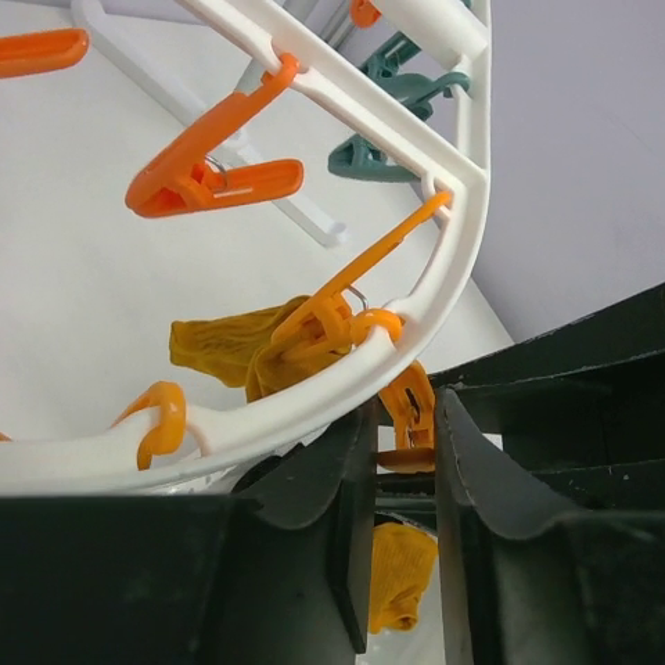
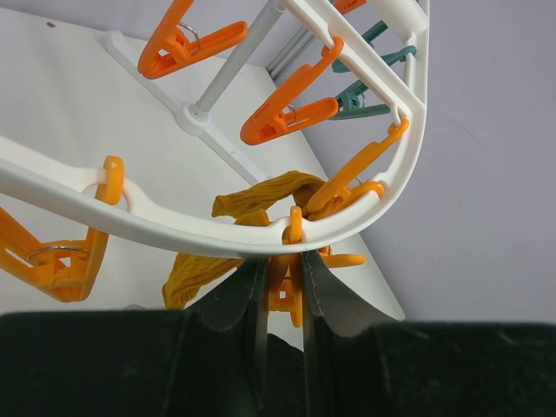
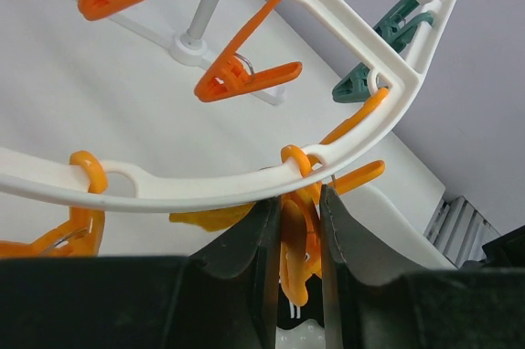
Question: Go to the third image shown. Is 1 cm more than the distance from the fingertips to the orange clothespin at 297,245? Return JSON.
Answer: {"value": false}

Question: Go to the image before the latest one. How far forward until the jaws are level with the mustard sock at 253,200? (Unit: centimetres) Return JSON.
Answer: {"value_cm": 4.2}

